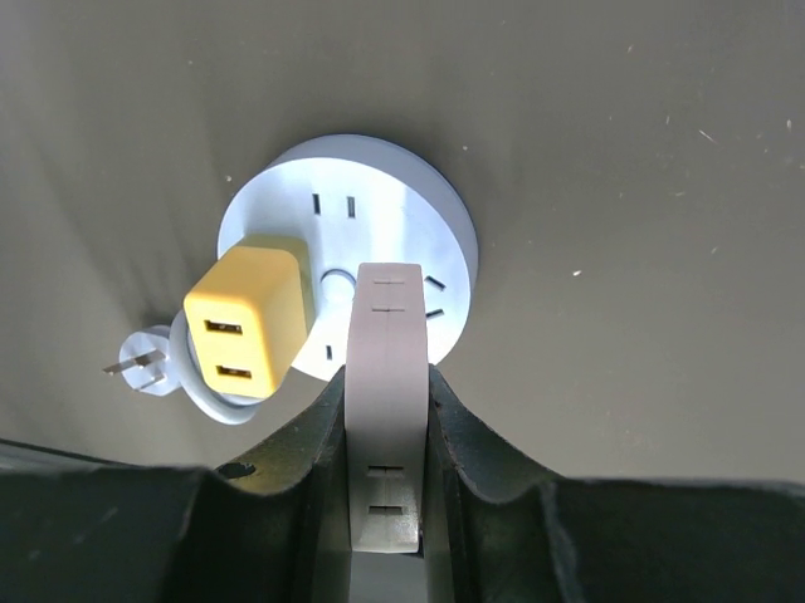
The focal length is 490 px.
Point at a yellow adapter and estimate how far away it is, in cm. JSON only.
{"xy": [245, 333], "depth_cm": 15.0}
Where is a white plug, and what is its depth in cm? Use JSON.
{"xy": [388, 339], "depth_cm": 10.2}
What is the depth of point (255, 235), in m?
0.180
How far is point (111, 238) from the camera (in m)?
0.239
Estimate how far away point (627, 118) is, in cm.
16.0
